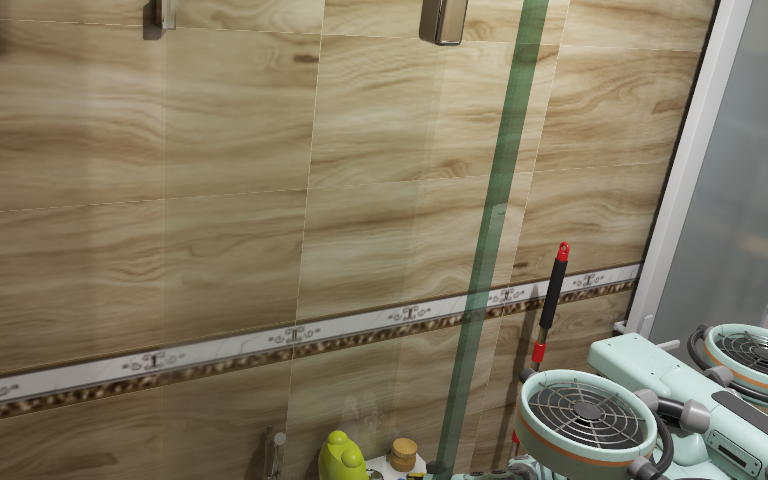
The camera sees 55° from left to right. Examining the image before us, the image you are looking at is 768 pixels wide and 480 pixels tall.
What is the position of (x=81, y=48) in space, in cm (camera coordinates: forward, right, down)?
(114.1, -47.1, -29.8)

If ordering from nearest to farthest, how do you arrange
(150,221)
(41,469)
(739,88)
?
(150,221), (41,469), (739,88)

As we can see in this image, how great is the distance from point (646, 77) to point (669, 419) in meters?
0.884

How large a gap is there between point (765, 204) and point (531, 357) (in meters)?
0.924

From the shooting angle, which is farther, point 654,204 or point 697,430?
point 654,204

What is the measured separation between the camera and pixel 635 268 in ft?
7.038

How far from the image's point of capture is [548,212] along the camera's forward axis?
1852mm

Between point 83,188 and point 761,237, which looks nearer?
point 83,188

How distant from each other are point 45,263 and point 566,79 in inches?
46.13

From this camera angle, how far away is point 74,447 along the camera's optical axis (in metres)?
1.417

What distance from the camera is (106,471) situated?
1.477 metres

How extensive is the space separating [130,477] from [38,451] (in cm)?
20.6

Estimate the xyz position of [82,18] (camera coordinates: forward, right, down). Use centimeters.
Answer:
(112.5, -46.2, -34.0)

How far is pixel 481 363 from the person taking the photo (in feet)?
6.410

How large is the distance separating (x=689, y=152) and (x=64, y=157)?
1478 millimetres

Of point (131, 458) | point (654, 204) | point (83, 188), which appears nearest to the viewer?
point (83, 188)

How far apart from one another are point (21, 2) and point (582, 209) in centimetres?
137.1

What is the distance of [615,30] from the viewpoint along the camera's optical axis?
171.9 cm

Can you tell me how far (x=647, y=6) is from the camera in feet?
5.715

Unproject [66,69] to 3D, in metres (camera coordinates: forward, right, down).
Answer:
(1.142, -0.494, -0.265)

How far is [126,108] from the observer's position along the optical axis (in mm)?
1212

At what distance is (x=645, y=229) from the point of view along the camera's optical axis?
209.4cm
